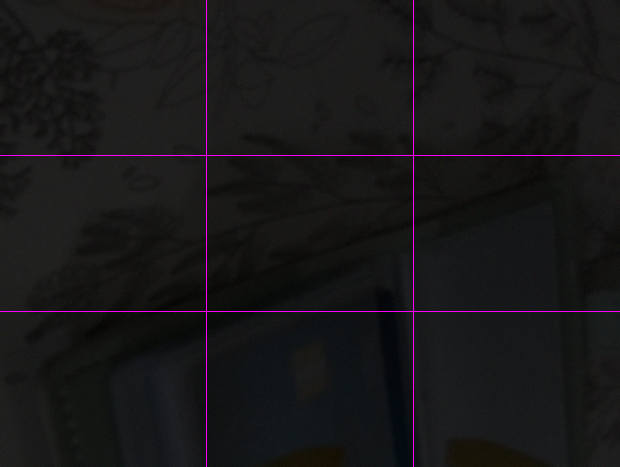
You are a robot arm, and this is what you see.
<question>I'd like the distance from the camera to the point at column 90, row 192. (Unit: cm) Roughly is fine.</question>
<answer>14</answer>
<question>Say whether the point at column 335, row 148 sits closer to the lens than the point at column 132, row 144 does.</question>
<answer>No</answer>
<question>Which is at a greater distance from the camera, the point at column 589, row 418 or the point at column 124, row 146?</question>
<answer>point at column 589, row 418</answer>
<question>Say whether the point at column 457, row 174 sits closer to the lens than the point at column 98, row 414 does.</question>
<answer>No</answer>
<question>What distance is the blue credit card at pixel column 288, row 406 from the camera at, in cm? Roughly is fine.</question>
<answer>16</answer>
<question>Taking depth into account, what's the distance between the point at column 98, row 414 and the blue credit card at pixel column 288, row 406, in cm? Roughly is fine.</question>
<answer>4</answer>
